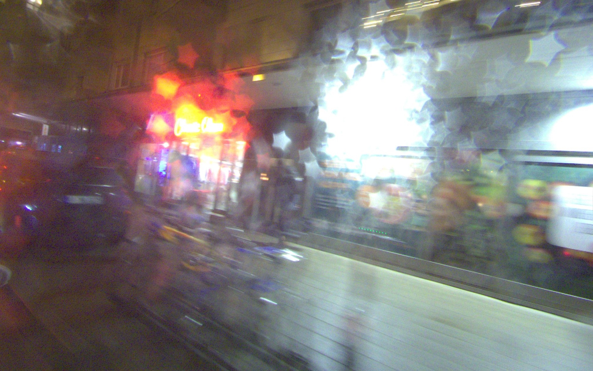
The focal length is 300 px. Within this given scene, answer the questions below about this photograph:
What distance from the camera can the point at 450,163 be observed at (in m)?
5.76

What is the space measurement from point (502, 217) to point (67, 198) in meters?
7.07

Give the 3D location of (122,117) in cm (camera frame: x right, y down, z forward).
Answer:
(-798, -332, 1383)

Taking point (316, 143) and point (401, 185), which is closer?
point (401, 185)

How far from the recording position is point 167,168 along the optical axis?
11.6m

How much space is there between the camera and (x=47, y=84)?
20.5 m

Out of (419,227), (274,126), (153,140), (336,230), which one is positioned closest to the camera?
(419,227)

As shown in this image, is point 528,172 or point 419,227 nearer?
point 528,172

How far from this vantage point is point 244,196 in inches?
354

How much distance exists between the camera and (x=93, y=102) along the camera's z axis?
38.4 ft

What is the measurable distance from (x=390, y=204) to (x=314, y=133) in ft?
8.46

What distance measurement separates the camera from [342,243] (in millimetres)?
6950

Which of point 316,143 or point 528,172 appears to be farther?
point 316,143

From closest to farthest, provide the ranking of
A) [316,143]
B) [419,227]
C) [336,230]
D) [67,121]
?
[419,227] → [336,230] → [316,143] → [67,121]

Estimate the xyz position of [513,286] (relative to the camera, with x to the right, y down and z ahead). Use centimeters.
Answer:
(356, 146, 502)

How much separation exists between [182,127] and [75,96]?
6.84 metres

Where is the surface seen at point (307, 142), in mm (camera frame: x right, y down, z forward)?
(249, -1244, 7747)

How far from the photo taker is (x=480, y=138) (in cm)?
549

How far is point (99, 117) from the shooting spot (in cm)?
1538

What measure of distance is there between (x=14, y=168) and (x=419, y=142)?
6841 mm

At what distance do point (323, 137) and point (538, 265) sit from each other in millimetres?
4786

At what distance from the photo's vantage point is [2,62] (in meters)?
30.8

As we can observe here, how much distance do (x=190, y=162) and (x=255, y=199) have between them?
14.8ft
